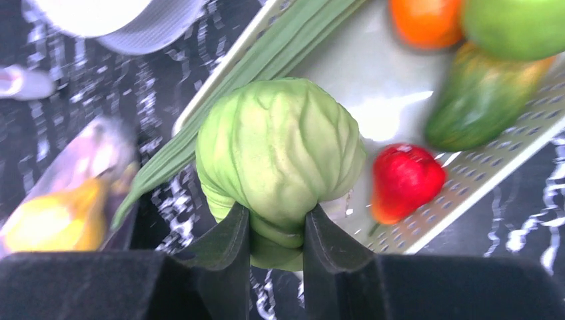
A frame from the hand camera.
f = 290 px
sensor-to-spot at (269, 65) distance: 22 centimetres
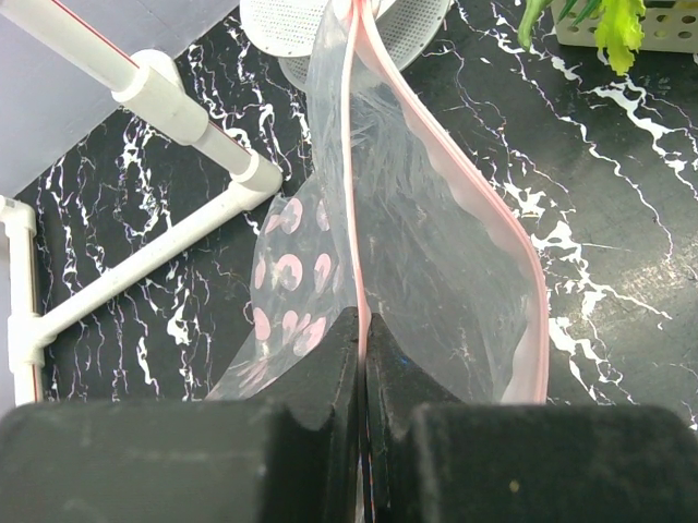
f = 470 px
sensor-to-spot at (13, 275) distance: 60 centimetres
